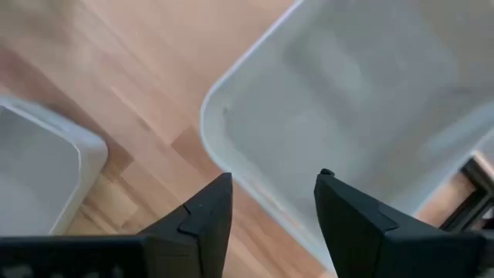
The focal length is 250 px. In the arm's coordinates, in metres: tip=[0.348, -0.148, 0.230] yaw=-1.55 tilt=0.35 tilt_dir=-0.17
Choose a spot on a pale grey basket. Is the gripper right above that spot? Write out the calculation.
Pale grey basket: at (363, 100)
Where the gripper would land: (248, 150)
Gap right in the image ≈ 0.158 m
Gap up in the image ≈ 0.069 m
Image right, in the arm's axes = (cos(yaw), sin(yaw)) = (cos(-1.55), sin(-1.55)) = (0.021, -1.000)
Image up, in the arm's axes = (-sin(yaw), cos(yaw)) = (1.000, 0.021)
Move = gap right × image right + gap up × image up = 0.158 × (0.021, -1.000) + 0.069 × (1.000, 0.021) = (0.072, -0.157) m
New position = tip + move = (0.348, -0.148) + (0.072, -0.157) = (0.420, -0.305) m
Length of the move = √(0.072² + (-0.157)²) = 0.173 m
Lined up (within 0.02 m)? 0.173 ≥ 0.02, so no
